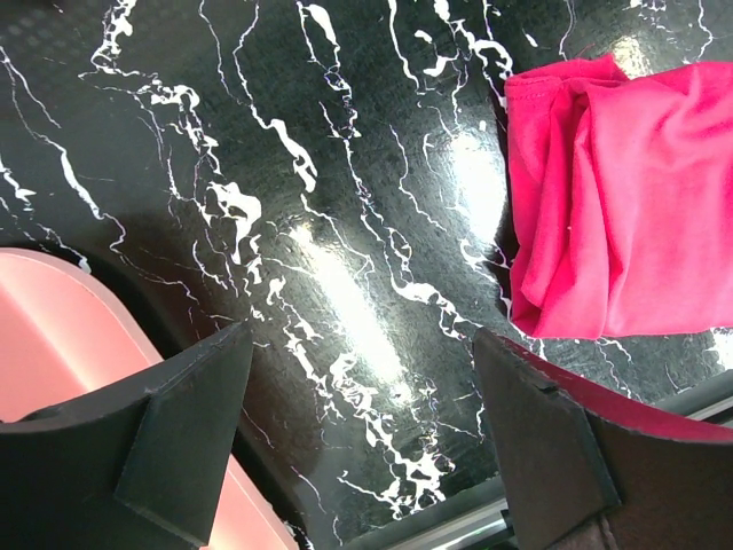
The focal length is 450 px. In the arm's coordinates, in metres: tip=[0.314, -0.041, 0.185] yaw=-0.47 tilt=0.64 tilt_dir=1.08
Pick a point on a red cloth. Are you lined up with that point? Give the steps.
Red cloth: at (622, 160)
Spot straight below the gripper: (361, 251)
Gap right in the picture ≈ 0.145 m
Gap up in the picture ≈ 0.064 m
Picture right, in the arm's axes = (cos(yaw), sin(yaw)) = (cos(-0.47), sin(-0.47)) = (0.892, -0.453)
Picture up, in the arm's axes = (-sin(yaw), cos(yaw)) = (0.453, 0.892)
Move = gap right * picture right + gap up * picture up = 0.145 * (0.892, -0.453) + 0.064 * (0.453, 0.892) = (0.158, -0.009) m
Target = tip + move = (0.314, -0.041) + (0.158, -0.009) = (0.472, -0.050) m
Distance to move = sqrt(0.158^2 + (-0.009)^2) = 0.158 m
Lined up (within 0.02 m)? 0.158 >= 0.02, so no
